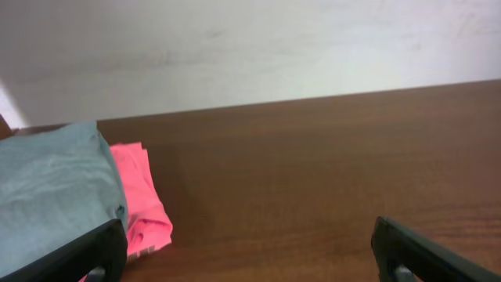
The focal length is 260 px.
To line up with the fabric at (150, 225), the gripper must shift left.
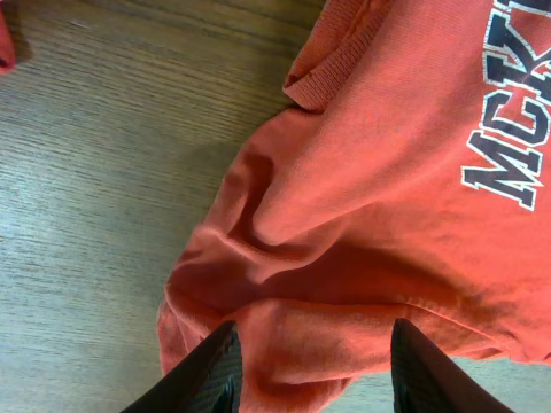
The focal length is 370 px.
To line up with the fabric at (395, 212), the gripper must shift right.
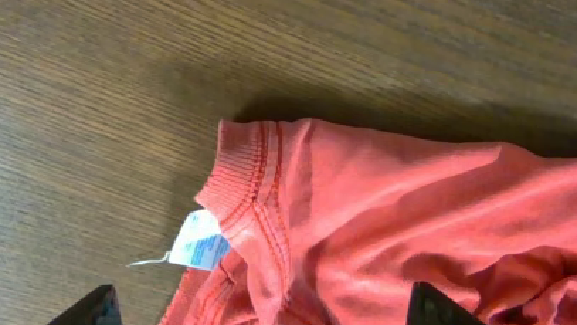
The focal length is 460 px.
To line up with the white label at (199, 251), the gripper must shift left.
